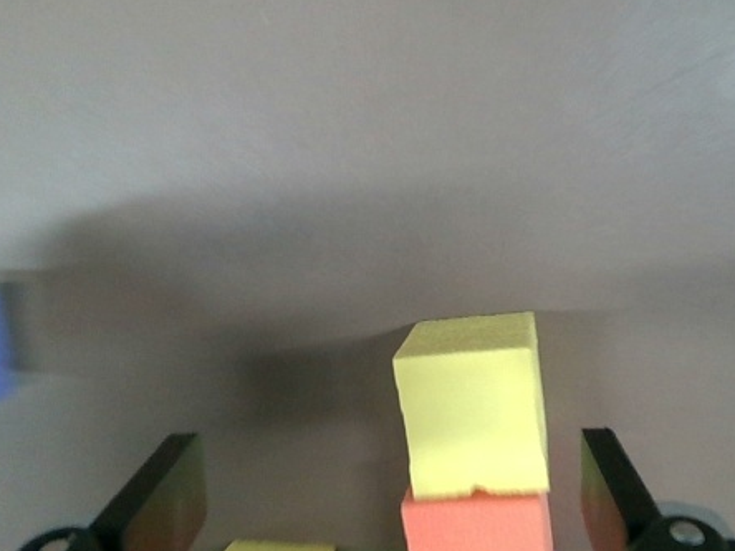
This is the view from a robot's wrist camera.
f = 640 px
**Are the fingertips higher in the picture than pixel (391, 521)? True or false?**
True.

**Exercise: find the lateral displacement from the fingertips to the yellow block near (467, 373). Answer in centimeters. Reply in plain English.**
The left-right offset of the yellow block near (467, 373) with respect to the end effector is 2.4 cm to the right.

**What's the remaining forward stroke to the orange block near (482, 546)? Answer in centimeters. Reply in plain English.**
The forward distance from the fingertips along the tool axis to the orange block near (482, 546) is 8.8 cm.

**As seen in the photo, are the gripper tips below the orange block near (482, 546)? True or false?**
False.

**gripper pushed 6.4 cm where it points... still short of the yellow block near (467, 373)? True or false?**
True

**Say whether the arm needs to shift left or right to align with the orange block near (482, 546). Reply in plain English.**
With the gripper as reference, the orange block near (482, 546) sits to the right.

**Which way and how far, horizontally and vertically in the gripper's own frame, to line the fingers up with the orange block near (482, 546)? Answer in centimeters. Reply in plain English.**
The in-plane displacement from the gripper axis to the orange block near (482, 546) amounts to 3.1 cm to the right and 9.1 cm down.

